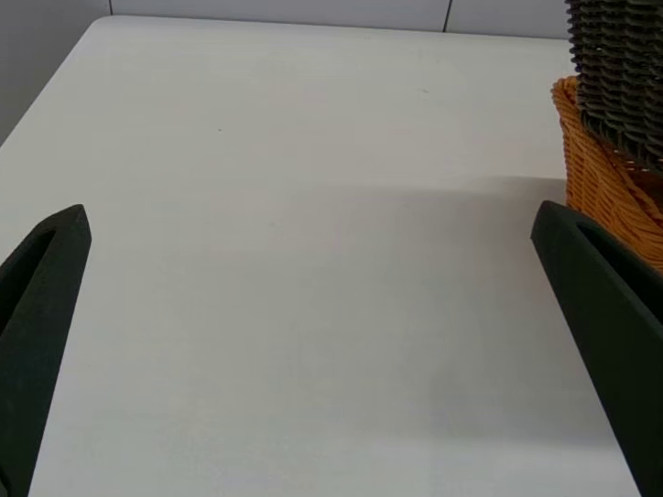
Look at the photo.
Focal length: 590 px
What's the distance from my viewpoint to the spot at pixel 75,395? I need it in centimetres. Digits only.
30.6
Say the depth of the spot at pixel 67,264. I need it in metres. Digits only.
0.102
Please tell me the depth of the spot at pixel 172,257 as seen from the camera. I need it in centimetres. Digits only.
39.1
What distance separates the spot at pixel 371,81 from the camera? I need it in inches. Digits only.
23.9
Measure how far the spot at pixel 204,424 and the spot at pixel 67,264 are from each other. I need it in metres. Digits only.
0.221
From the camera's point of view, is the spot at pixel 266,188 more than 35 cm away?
Yes.
